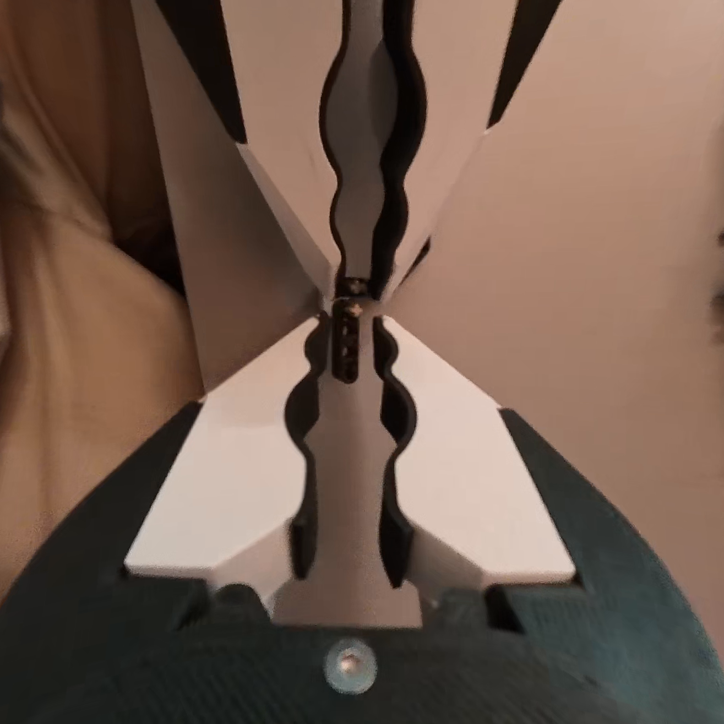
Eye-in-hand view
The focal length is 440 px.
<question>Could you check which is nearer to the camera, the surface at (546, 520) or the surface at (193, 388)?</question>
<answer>The surface at (546, 520).</answer>
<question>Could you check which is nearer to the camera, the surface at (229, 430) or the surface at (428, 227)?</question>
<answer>The surface at (229, 430).</answer>
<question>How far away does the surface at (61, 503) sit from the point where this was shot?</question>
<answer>210 mm.</answer>
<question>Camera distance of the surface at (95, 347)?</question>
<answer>213 mm.</answer>
